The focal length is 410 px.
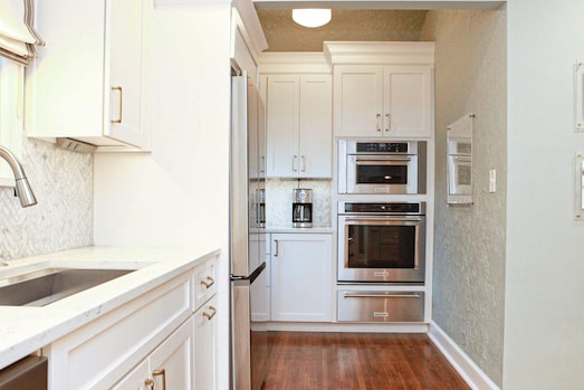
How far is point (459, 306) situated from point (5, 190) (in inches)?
103

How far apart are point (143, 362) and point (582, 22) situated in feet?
8.20

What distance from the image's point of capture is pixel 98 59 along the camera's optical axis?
1576 millimetres

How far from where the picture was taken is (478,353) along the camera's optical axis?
94.4 inches

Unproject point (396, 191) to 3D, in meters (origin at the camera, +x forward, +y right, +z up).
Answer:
(3.48, 0.88, 0.03)

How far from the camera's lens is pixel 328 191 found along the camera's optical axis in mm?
3957

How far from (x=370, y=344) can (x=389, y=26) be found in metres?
2.90

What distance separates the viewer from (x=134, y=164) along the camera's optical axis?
6.58ft

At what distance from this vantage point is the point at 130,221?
6.56 feet

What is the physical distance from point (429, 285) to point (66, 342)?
10.3 ft

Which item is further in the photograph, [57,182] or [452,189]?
[452,189]

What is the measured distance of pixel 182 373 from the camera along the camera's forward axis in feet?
4.70

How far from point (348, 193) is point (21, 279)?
2580 millimetres

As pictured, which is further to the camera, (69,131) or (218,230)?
(218,230)

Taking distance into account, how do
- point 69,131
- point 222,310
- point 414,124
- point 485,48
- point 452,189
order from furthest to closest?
point 414,124 > point 452,189 > point 485,48 > point 222,310 > point 69,131

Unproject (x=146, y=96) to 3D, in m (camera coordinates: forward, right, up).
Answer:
(1.94, -0.67, 0.45)

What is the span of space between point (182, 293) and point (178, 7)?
1357mm

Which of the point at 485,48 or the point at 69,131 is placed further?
the point at 485,48

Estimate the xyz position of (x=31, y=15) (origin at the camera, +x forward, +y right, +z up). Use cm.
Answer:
(154, -95, 66)

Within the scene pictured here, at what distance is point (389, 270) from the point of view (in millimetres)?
3453

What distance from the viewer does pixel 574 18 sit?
6.92 feet

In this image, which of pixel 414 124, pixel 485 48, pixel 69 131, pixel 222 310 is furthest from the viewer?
pixel 414 124

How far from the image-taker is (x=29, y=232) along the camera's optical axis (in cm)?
160
